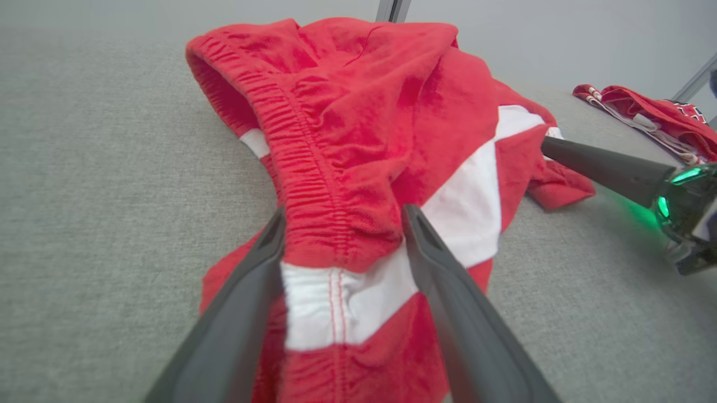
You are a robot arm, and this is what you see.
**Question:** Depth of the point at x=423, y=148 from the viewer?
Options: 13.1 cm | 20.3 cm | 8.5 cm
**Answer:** 13.1 cm

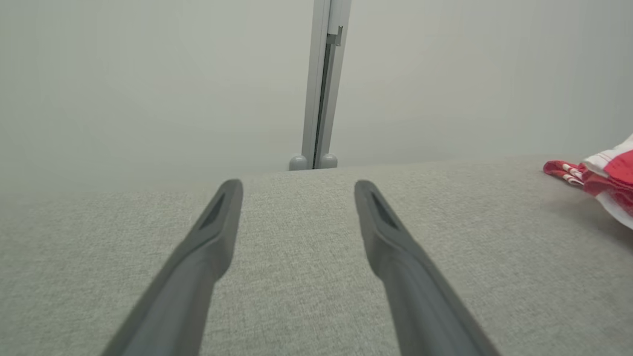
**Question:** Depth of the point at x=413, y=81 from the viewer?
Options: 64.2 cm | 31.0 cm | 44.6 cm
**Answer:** 64.2 cm

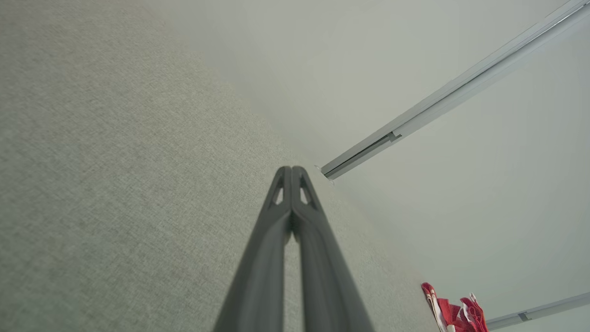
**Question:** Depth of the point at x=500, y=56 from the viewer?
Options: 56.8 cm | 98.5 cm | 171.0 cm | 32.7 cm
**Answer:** 56.8 cm

